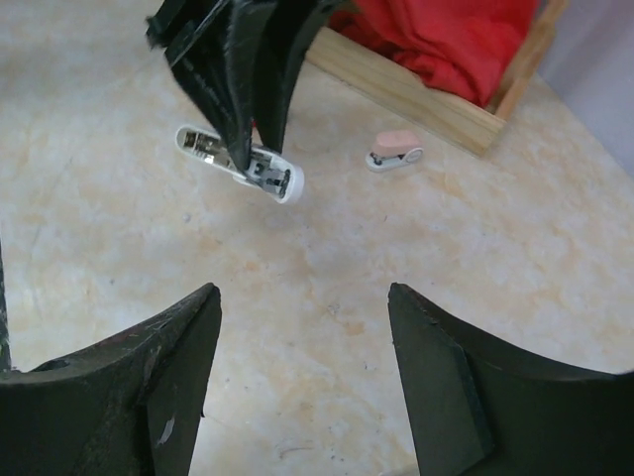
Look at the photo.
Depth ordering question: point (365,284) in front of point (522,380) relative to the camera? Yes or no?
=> no
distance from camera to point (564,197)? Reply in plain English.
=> Point (564,197) sits about 46.3 cm away.
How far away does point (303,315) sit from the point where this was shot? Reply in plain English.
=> 35.7 cm from the camera.
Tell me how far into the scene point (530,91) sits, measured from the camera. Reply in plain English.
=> Close to 54.7 cm.
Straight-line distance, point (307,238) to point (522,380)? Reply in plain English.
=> It's about 33.7 cm.
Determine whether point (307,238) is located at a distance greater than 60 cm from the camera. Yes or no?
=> no
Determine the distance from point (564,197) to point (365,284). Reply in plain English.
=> Somewhere around 28.1 cm.
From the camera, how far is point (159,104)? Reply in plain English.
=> It's roughly 45.3 cm from the lens.
